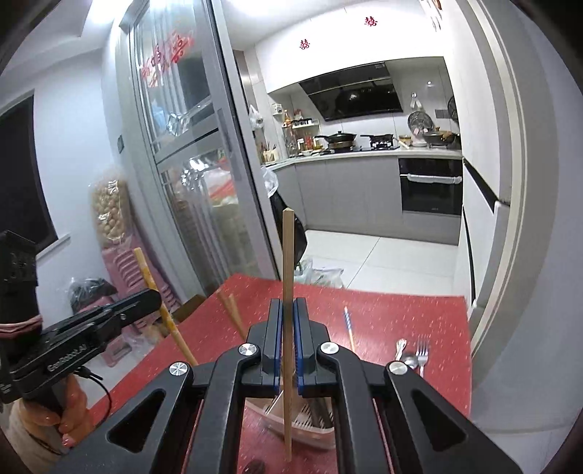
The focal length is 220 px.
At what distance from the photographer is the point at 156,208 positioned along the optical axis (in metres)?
1.050

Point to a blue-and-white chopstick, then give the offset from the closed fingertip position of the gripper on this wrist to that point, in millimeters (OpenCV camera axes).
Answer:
(349,328), offset (142, 141, 335)

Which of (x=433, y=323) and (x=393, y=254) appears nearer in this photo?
(x=433, y=323)

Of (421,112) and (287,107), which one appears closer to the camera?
(421,112)

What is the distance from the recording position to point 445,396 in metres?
0.247

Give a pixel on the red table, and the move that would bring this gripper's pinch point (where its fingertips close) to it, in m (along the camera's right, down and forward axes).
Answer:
[383, 310], offset (0.235, 0.112, 0.362)

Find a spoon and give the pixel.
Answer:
(410, 361)

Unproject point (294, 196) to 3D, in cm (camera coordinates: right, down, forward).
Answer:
(9.4, -54.7, 229.4)

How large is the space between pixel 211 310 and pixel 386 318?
0.494 metres

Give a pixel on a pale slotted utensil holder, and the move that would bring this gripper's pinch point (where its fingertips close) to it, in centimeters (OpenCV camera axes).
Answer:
(317, 438), offset (4.1, 21.4, 8.7)

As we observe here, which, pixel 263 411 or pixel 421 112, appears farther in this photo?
pixel 421 112

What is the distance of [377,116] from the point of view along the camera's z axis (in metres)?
1.823

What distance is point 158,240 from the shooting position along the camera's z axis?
114.0 centimetres

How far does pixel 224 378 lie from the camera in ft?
0.209

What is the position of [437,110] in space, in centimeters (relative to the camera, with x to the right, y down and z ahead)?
(141.1, -129.0, 142.5)

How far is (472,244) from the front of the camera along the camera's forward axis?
0.614m

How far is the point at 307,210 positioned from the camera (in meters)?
2.361

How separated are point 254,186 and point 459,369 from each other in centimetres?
67.1

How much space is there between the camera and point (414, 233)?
1.721m

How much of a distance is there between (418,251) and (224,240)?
1506 mm

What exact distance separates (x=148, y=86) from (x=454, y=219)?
2210mm
